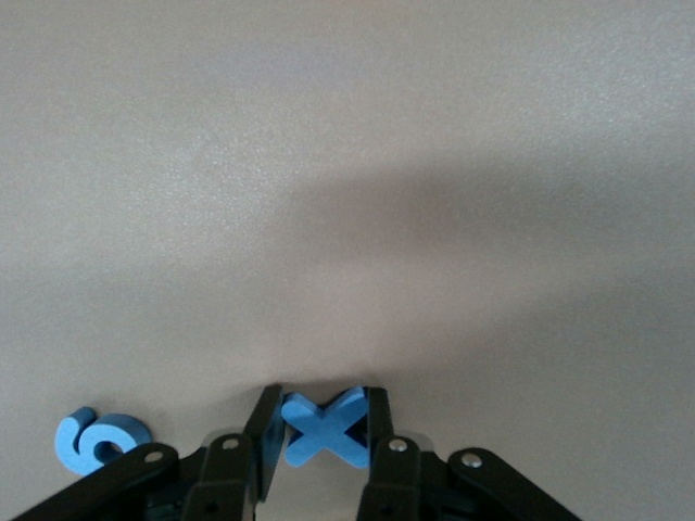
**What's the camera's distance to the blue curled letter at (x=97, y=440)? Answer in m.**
~0.16 m.

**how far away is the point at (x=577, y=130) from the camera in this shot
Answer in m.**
~0.14 m.

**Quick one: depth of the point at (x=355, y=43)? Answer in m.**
~0.14 m.

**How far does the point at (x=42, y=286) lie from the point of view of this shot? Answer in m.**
~0.16 m.

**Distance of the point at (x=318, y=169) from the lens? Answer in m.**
~0.14 m.

